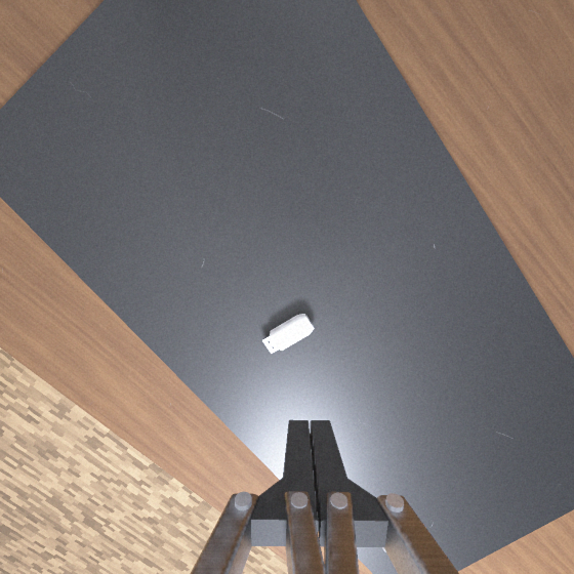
TCP correction for pixel (152,294): Left: 0.117 meters, then up: 0.008 meters
pixel (366,65) or the plug closer to end-of-arm tool: The plug
fingers to pixel (391,383) forward along the tool axis: 0.153 meters
fingers to pixel (152,294) forward along the tool axis: 0.151 meters
